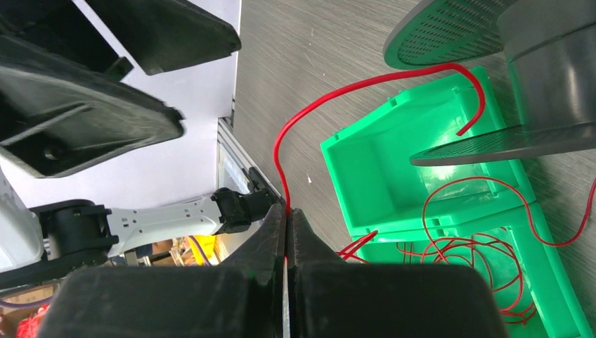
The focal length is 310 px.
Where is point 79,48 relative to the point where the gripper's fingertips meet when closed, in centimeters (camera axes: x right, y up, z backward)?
(-11.4, 8.6, -1.5)

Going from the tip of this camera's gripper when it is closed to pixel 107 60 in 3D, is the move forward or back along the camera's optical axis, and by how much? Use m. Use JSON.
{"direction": "forward", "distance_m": 0.032}

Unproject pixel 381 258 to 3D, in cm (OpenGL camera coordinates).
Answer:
(10.6, -10.4, -37.0)

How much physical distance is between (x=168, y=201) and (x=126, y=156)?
8.27 inches

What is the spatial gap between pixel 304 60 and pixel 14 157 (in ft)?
1.390

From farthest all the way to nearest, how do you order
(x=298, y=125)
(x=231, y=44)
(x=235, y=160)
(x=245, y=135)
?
(x=235, y=160) > (x=245, y=135) > (x=298, y=125) > (x=231, y=44)

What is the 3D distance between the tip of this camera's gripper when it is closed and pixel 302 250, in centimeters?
6.4

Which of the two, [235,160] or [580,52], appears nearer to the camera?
[580,52]

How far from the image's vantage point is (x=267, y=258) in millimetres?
80

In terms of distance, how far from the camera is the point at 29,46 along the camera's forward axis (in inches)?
4.26

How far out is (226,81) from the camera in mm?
787

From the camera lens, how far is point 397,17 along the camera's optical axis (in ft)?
1.106

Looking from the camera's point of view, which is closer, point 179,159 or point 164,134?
point 164,134

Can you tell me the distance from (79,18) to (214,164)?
0.805 m

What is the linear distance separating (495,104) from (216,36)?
23.2cm

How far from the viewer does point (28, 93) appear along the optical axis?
117mm

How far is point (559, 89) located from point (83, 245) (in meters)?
0.512

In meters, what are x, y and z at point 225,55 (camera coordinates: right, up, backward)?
(-0.036, 0.061, -0.158)

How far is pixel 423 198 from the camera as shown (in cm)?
35.9

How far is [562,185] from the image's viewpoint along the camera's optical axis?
249 mm

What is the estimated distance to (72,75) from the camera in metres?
0.107

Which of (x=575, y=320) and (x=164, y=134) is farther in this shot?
(x=575, y=320)

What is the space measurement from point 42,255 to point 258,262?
44.4 centimetres

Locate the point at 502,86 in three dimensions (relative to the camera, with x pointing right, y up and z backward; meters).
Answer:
(0.185, 0.077, -0.267)

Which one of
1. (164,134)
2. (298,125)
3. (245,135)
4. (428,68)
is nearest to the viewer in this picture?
(164,134)

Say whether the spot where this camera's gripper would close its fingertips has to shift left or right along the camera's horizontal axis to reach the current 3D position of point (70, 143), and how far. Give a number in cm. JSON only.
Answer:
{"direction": "left", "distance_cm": 10.0}

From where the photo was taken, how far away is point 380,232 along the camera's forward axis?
0.325 meters
